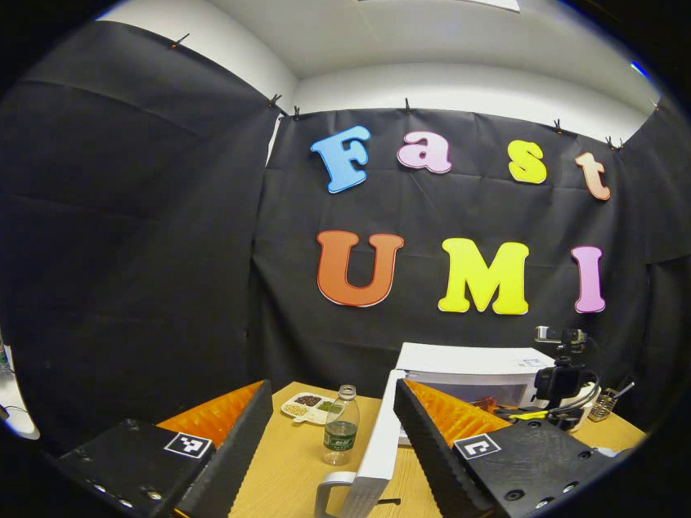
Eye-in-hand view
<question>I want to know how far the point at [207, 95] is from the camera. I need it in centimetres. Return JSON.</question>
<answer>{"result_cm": 70}</answer>
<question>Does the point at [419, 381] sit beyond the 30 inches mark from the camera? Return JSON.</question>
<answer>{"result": false}</answer>
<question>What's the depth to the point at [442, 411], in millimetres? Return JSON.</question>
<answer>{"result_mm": 96}</answer>
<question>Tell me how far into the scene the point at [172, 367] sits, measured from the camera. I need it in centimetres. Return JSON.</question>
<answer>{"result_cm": 61}</answer>
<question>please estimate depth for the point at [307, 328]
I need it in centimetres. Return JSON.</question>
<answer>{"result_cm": 85}</answer>
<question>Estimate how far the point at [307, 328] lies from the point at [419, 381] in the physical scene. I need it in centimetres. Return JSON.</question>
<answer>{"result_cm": 51}</answer>
